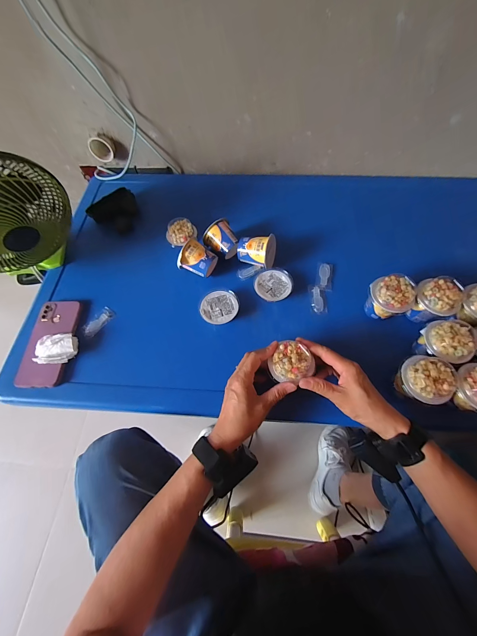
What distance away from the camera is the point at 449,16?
0.400 metres

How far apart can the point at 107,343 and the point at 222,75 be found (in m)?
0.570

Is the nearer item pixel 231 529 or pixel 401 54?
pixel 401 54

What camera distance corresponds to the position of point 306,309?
486mm

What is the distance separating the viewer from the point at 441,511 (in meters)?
0.299

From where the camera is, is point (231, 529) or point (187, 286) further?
point (231, 529)

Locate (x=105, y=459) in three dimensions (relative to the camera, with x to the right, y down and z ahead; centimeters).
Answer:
(-17.5, 18.6, 33.2)

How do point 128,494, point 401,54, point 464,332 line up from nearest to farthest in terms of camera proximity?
point 128,494 → point 464,332 → point 401,54

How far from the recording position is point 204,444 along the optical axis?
32.7 centimetres

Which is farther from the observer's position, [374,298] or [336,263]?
[336,263]

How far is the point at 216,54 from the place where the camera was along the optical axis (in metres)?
0.478

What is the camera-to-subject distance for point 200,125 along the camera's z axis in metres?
0.581

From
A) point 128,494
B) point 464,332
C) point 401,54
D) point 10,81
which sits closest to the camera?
point 128,494

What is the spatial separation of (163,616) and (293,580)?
191 millimetres

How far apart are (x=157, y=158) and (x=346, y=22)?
1.524 feet

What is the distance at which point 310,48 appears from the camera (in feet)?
1.485

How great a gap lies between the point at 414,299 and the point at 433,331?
59 millimetres

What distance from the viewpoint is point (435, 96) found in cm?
50.2

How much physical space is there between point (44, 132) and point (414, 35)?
0.800 metres

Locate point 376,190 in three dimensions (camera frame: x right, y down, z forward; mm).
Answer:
(345, -317, 630)

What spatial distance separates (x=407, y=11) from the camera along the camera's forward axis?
0.406 m

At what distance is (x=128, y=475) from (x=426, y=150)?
0.885 meters

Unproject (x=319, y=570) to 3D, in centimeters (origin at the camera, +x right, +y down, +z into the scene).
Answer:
(12.6, 39.4, 39.5)
